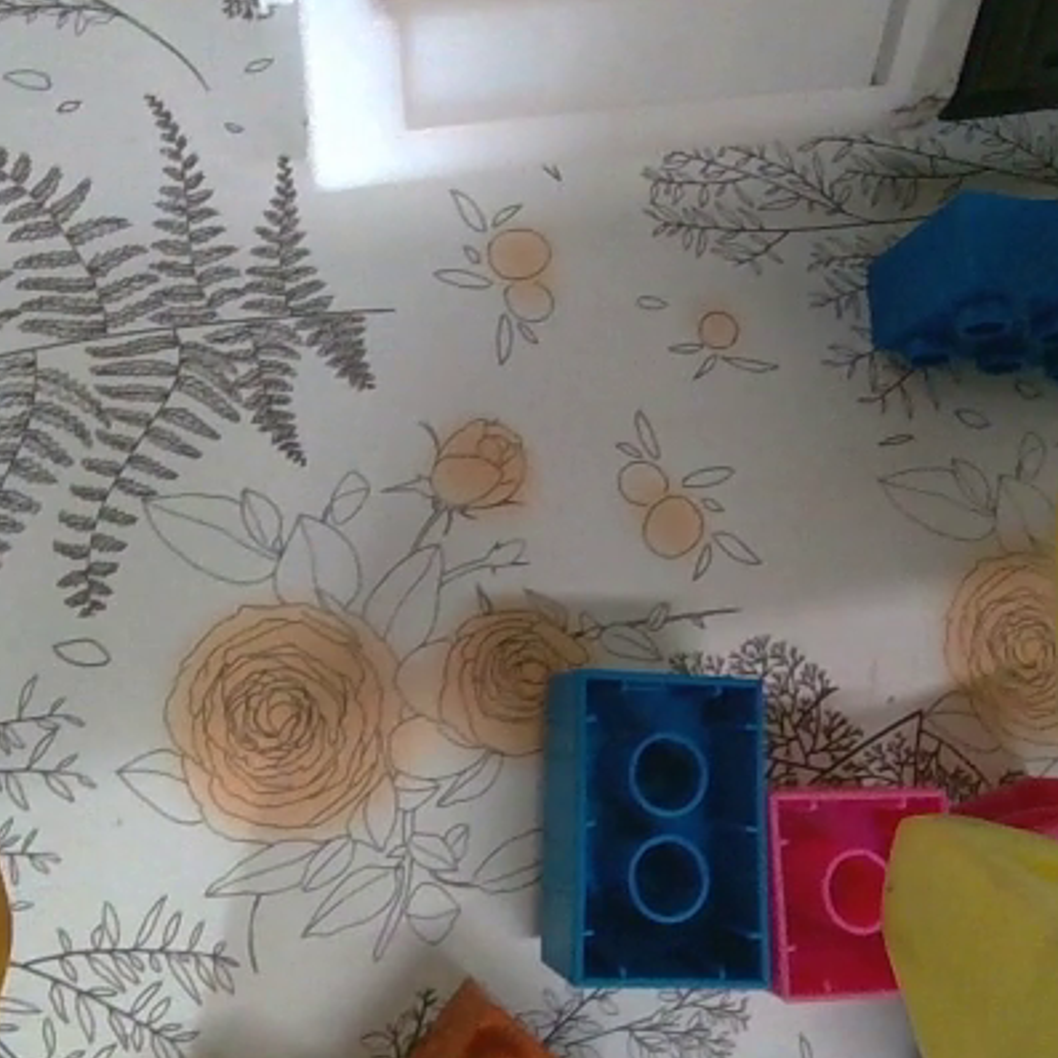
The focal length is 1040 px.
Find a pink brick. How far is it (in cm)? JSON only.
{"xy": [851, 894], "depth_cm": 16.9}
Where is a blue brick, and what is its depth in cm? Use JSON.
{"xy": [651, 824], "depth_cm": 16.9}
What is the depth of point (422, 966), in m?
0.17
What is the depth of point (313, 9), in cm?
15.4
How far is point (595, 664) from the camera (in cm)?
19.0
